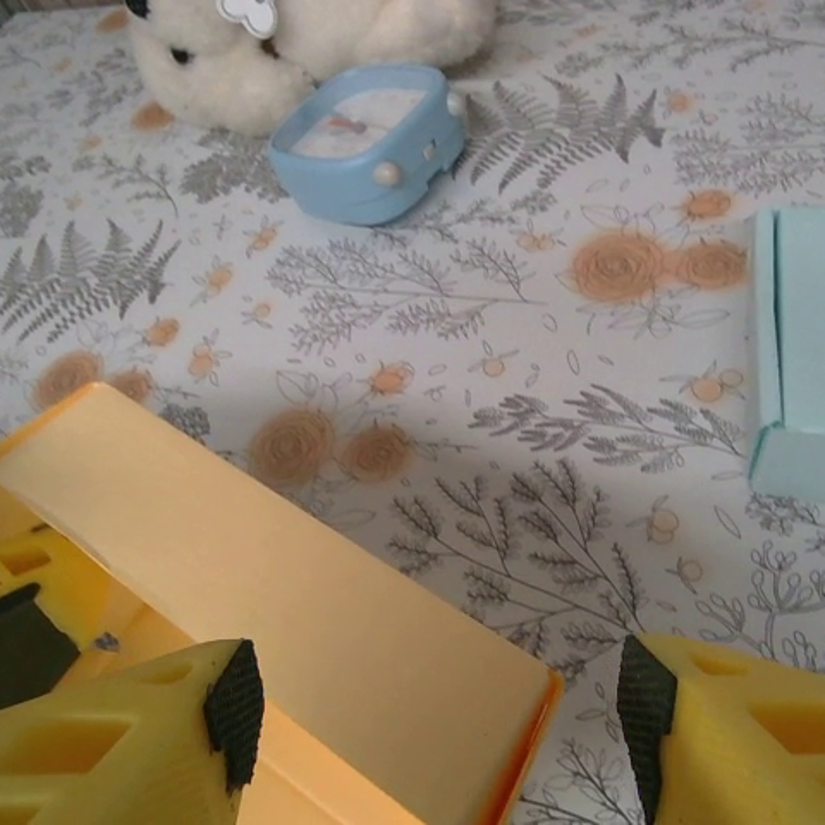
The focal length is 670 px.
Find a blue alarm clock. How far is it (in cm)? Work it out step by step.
Pixel: (361, 150)
Endpoints: (303, 210), (440, 73)
Apparent size = √((440 - 303)² + (210 - 73)²) = 194 px
Actual size ≈ 10.2 cm
Distance from the camera = focal length · actual size / apparent size = 670 · 10.2 / 194 = 35.2 cm
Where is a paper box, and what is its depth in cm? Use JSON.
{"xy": [406, 717], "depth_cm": 13.6}
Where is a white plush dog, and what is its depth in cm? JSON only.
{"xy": [208, 69], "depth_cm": 39.9}
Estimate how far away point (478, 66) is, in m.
0.426
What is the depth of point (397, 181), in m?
0.329
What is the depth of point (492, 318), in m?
0.316
